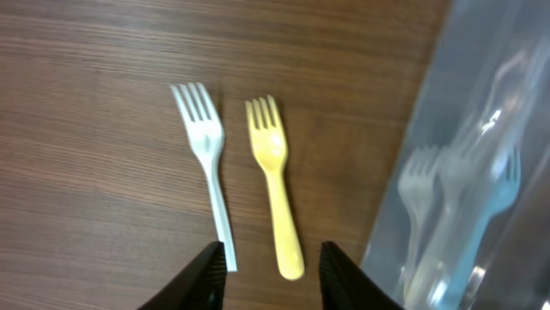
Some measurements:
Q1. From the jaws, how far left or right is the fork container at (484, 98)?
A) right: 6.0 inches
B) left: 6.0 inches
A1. A) right: 6.0 inches

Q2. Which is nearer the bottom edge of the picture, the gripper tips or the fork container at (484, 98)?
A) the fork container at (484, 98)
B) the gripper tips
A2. B) the gripper tips

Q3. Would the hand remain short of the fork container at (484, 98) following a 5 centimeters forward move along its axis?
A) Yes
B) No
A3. A) Yes

